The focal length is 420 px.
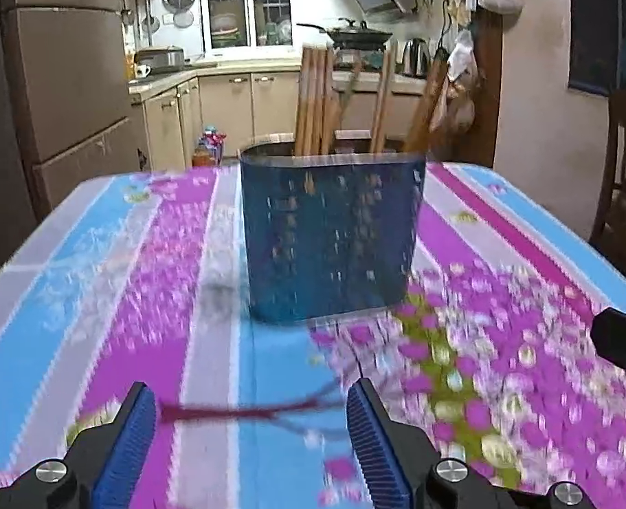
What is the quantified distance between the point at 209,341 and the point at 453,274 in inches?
10.24

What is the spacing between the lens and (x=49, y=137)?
0.764 meters

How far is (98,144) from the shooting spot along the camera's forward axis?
986mm

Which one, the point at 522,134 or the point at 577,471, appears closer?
the point at 577,471

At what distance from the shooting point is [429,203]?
603mm

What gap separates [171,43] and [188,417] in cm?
354.1

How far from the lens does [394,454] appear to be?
0.085 meters

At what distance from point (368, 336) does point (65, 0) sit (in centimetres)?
99.6

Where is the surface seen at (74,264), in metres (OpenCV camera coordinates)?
(-0.274, 0.009, 0.434)

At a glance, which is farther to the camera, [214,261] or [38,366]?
[214,261]

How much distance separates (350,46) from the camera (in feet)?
7.115

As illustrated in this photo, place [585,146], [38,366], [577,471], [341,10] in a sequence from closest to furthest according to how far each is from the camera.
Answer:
[577,471]
[38,366]
[585,146]
[341,10]

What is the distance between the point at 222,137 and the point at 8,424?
116.52 inches

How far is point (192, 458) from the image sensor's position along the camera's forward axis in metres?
0.233

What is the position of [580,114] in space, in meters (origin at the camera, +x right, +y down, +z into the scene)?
(1.179, -0.607, 1.498)

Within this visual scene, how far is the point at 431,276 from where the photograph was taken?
0.430m

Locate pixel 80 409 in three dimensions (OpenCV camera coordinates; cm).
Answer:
(-16.5, 11.2, 25.6)

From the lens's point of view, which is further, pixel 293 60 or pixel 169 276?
pixel 293 60

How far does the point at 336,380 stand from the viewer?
0.300 meters

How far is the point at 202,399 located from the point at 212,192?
1.333ft

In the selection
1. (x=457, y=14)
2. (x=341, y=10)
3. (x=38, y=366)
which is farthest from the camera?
(x=341, y=10)

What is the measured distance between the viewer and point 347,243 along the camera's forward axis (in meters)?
0.327

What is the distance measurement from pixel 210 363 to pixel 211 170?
18.68 inches
